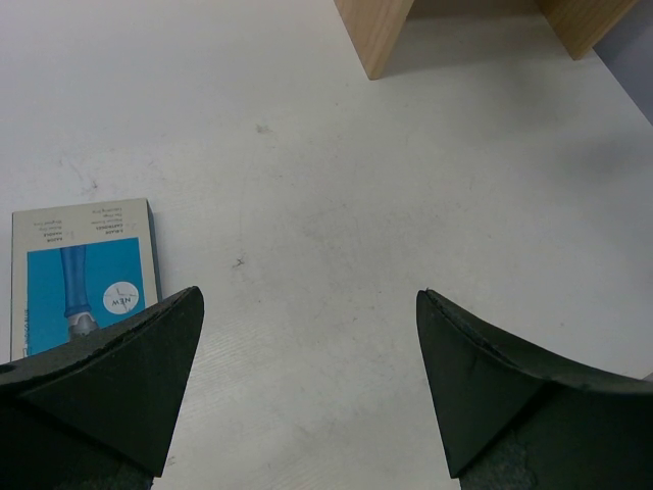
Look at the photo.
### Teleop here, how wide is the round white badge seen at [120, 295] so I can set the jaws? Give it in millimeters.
Approx. 28mm

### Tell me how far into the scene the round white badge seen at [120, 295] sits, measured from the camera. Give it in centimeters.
Approx. 34cm

